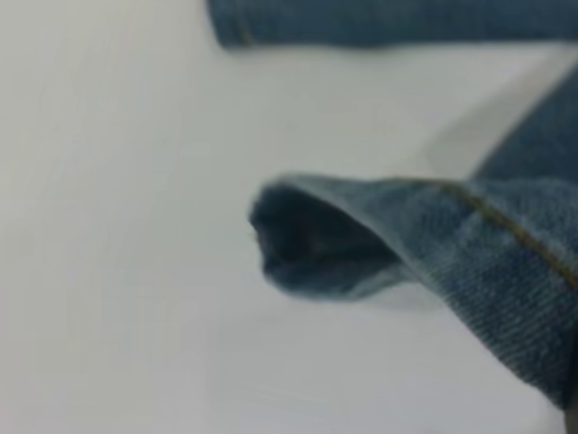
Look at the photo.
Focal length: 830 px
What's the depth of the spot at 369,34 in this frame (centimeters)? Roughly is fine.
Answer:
Roughly 35 cm.
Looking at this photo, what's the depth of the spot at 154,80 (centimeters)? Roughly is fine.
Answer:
Roughly 39 cm.
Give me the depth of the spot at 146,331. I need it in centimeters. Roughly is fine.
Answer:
Roughly 37 cm.
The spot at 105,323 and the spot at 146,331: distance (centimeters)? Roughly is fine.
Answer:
Roughly 2 cm.
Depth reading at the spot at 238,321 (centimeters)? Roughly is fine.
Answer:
Roughly 36 cm.
